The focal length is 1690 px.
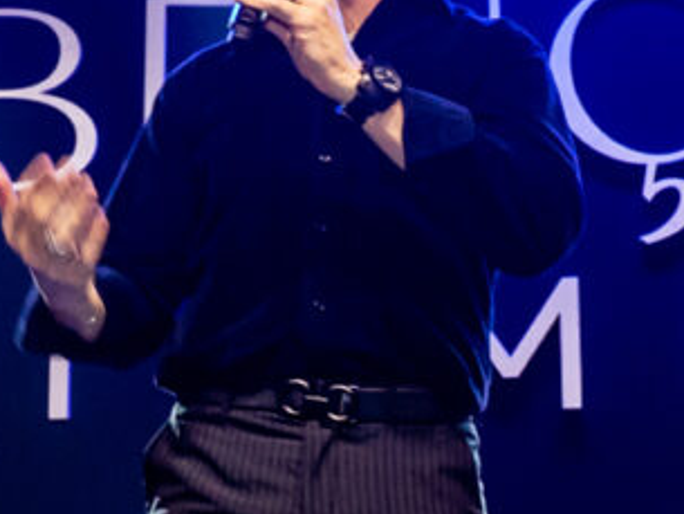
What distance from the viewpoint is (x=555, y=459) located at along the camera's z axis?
4404mm

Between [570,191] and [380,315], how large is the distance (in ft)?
1.03

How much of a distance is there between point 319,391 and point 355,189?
312 mm

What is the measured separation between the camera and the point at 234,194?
2428 mm

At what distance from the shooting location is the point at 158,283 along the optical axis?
2.51m

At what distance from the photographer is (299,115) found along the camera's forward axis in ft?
8.06

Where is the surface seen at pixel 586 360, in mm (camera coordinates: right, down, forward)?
(642, 272, 4428)

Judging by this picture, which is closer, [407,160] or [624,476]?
[407,160]

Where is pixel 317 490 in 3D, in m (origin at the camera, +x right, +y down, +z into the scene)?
(-0.03, 0.29, 2.12)

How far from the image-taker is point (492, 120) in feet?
7.70

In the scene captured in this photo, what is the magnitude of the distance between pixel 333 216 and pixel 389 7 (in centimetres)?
41

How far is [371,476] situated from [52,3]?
2.91 m

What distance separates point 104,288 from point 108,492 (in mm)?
2252

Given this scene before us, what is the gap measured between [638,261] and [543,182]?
2223 mm

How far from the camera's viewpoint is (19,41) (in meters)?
4.74

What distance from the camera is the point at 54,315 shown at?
231cm

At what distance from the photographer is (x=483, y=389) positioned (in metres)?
2.33

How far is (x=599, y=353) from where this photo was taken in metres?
4.42

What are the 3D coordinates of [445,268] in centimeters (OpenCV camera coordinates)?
(14, 2, 232)

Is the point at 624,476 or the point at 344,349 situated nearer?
the point at 344,349
